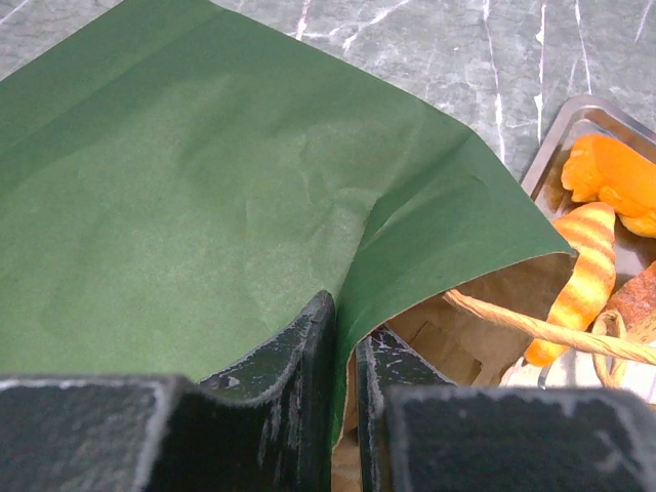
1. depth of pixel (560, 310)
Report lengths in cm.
29.5 cm
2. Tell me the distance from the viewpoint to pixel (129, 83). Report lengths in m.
0.283 m
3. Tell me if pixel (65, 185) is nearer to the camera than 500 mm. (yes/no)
yes
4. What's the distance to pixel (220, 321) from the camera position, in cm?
23.5 cm
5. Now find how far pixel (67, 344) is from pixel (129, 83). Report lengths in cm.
15.9 cm
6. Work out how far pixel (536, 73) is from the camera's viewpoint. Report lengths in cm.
39.5 cm
